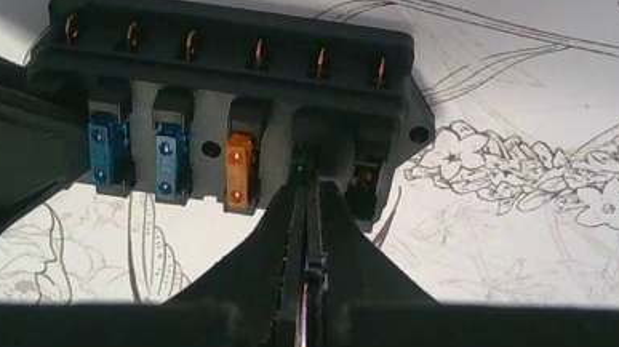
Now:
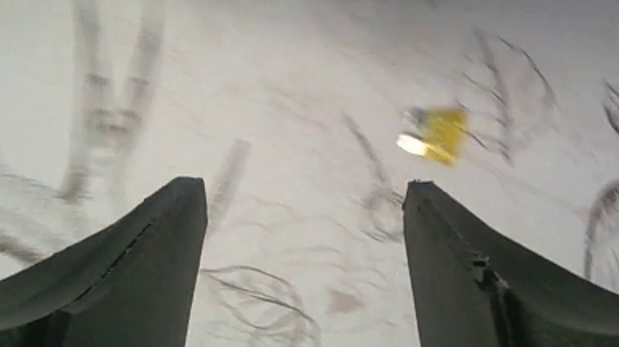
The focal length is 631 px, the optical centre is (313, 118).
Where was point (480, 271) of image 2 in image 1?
on the gripper
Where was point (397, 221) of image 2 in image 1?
out of view
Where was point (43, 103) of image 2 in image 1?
hidden
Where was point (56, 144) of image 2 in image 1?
hidden
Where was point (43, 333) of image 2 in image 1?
on the gripper
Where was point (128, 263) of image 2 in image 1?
on the gripper
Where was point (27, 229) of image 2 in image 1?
out of view
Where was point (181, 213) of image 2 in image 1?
on the gripper
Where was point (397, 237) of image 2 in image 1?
out of view
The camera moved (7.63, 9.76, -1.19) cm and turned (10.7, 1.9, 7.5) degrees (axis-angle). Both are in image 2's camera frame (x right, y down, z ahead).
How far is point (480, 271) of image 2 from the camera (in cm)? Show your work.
Same point in image 1: it moves with the camera, so can't triangulate
Depth ≈ 9.1 cm
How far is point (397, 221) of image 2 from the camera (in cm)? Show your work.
Same point in image 1: out of view, so can't triangulate
Depth ≈ 23.4 cm
